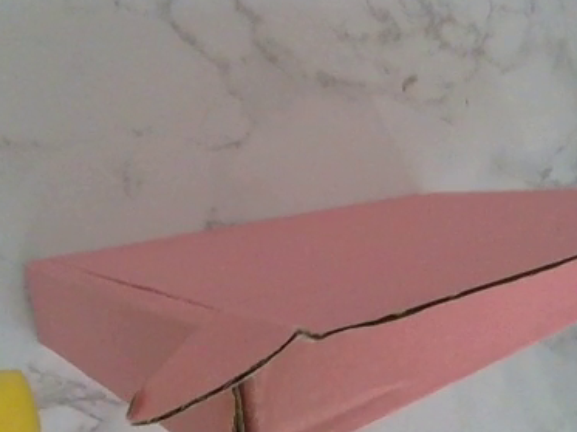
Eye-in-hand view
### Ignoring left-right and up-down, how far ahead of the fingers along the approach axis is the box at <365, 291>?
Something like 1.0 in.

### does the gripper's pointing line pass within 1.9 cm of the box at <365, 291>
yep

